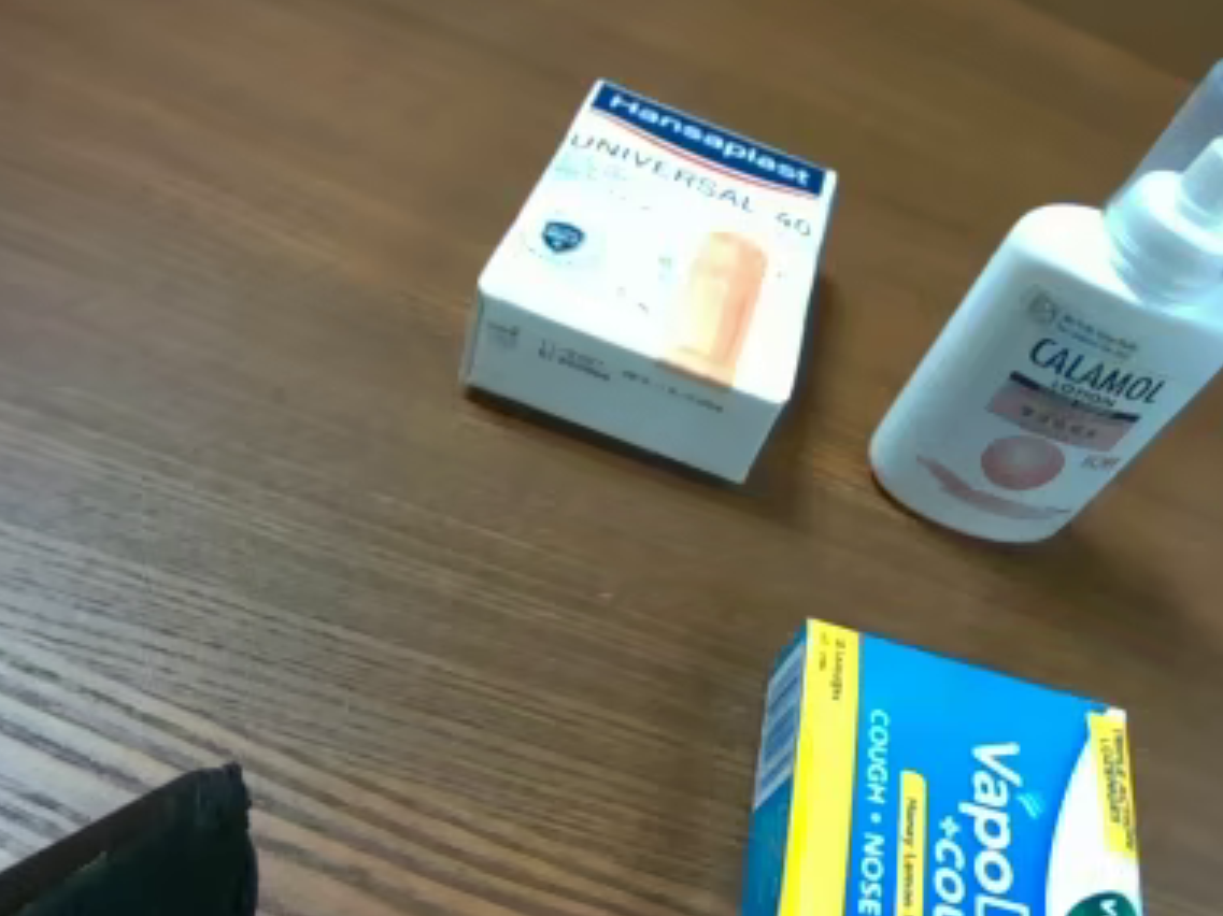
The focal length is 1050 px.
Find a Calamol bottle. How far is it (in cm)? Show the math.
Pixel: (1095, 327)
Endpoints: (1025, 221), (1199, 389)
Size in the image = sqrt((1199 - 1025)^2 + (389 - 221)^2) = 242 px
True size: about 5.9 cm
Depth = focal length * true size / size in the image = 1050 * 5.9 / 242 = 25.6 cm
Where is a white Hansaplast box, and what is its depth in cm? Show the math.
Pixel: (643, 295)
Endpoints: (513, 225), (804, 330)
Size in the image = sqrt((804 - 513)^2 + (330 - 225)^2) = 309 px
True size: about 7.8 cm
Depth = focal length * true size / size in the image = 1050 * 7.8 / 309 = 26.5 cm
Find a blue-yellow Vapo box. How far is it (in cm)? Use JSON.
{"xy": [943, 869], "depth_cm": 20.3}
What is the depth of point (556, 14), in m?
0.407
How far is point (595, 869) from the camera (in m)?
0.211
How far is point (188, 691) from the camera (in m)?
0.207
